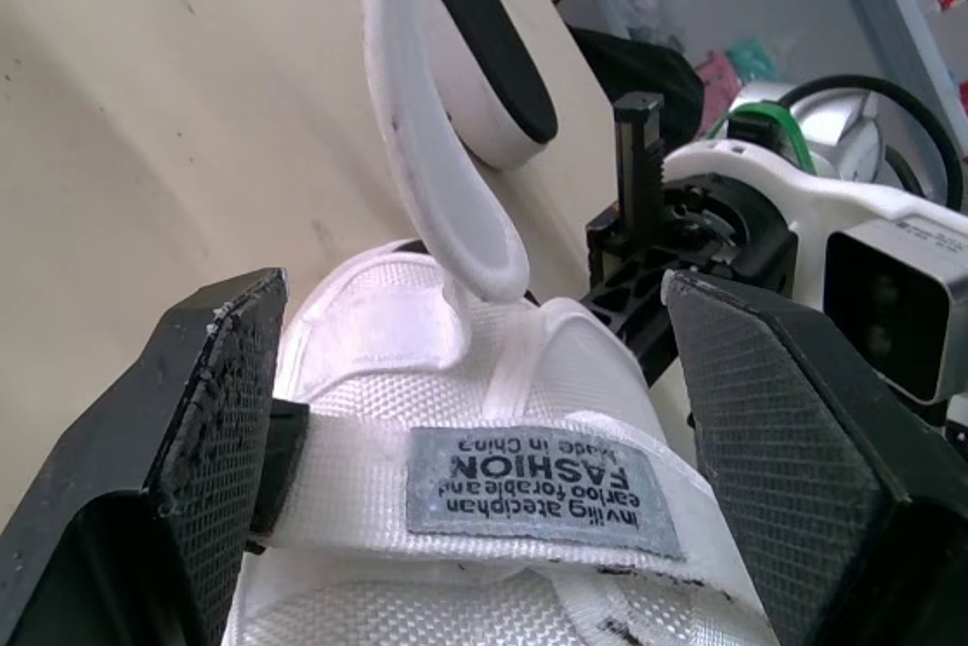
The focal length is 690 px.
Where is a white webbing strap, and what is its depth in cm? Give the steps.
Pixel: (349, 504)
Endpoints: (514, 563), (533, 420)
Size in the image = sqrt((533 - 514)^2 + (563 - 420)^2) = 144 px
Real size ≈ 2.0 cm
Distance = focal length * real size / size in the image = 690 * 2.0 / 144 = 9.6 cm
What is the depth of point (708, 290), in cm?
9.3
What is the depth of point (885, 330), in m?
0.187
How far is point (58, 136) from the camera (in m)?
0.130
